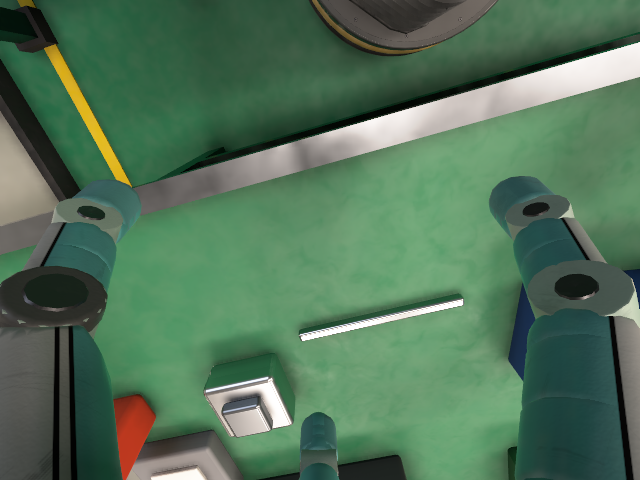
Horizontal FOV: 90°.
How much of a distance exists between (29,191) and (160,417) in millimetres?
932

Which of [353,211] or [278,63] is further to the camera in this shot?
[278,63]

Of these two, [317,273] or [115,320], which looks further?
[115,320]

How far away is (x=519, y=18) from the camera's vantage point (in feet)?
3.159

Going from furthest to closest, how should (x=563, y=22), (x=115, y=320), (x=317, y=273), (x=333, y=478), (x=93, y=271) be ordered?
(x=563, y=22), (x=115, y=320), (x=317, y=273), (x=333, y=478), (x=93, y=271)

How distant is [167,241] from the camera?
1.245 ft

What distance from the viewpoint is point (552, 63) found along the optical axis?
0.776m

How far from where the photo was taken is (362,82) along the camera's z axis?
1030 millimetres

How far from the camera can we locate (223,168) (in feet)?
1.089

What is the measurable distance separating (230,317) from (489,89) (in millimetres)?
394

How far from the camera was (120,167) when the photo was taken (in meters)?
1.125

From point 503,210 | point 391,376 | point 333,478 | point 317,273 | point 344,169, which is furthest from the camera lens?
point 391,376

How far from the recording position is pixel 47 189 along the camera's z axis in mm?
1068

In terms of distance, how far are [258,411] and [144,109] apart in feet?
3.425

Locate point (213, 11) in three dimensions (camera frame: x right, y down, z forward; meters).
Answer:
(-0.315, -0.675, 0.945)

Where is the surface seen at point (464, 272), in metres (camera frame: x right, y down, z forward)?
(0.182, 0.041, 0.403)

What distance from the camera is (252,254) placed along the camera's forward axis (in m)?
0.388

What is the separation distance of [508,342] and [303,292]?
30.1 centimetres

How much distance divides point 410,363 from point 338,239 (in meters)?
0.229

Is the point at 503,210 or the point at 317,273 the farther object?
the point at 317,273

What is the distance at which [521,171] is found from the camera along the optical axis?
1.148ft

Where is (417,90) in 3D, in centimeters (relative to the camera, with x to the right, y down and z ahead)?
(31.8, -48.7, 104.2)

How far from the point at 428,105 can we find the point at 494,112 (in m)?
0.066
